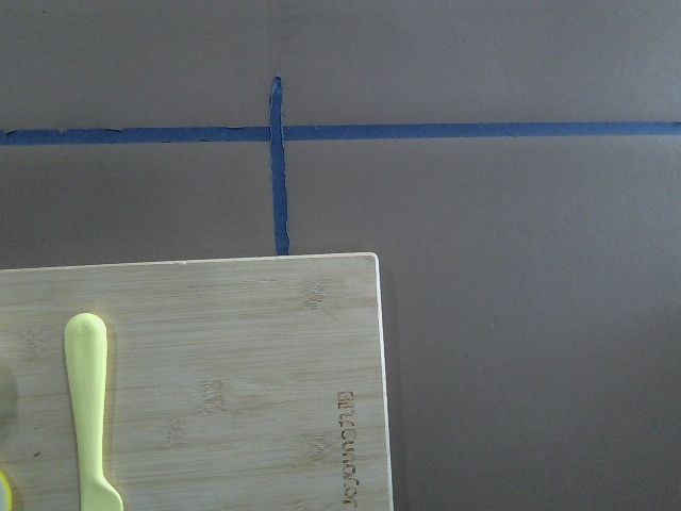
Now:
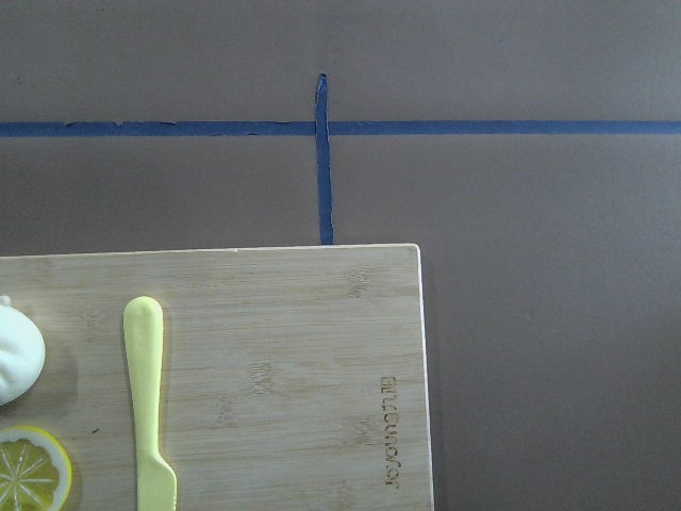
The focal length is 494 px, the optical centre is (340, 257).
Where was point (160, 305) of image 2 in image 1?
[103, 321]
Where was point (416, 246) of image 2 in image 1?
[374, 255]
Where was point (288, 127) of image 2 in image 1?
[241, 132]
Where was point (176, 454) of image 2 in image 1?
[122, 476]
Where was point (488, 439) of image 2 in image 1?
[452, 453]
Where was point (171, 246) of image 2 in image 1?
[118, 258]
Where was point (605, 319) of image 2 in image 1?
[573, 328]
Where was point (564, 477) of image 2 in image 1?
[531, 491]
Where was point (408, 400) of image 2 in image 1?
[365, 416]
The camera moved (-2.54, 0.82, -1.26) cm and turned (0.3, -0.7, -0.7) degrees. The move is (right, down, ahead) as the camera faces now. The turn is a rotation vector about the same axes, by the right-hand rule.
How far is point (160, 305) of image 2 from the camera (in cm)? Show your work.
Match in image 1: (103, 321)
Lens distortion: small
Corrected for the turn = (103, 321) rotated by (-0.3, 0.7, 0.7) degrees = (109, 320)
Parallax in x = 109 − 160 = -51 px
Pixels from centre = 109 − 340 = -231 px
Depth = (focal length × move right − pixels from centre × move ahead) ÷ parallax = (494 × (-2.54) − (-231) × (-1.26)) ÷ (-51) = (-1254.76 − 291.06) ÷ (-51) = -1545.82 ÷ (-51) = 30.3 cm
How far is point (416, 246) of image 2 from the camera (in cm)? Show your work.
Match in image 1: (374, 255)
Lens distortion: small
Corrected for the turn = (374, 255) rotated by (-0.3, 0.7, 0.7) degrees = (380, 258)
Parallax in x = 380 − 416 = -36 px
Pixels from centre = 380 − 340 = 40 px
Depth = (focal length × move right − pixels from centre × move ahead) ÷ parallax = (494 × (-2.54) − 40 × (-1.26)) ÷ (-36) = (-1254.76 − (-50.4)) ÷ (-36) = -1204.36 ÷ (-36) = 33.5 cm
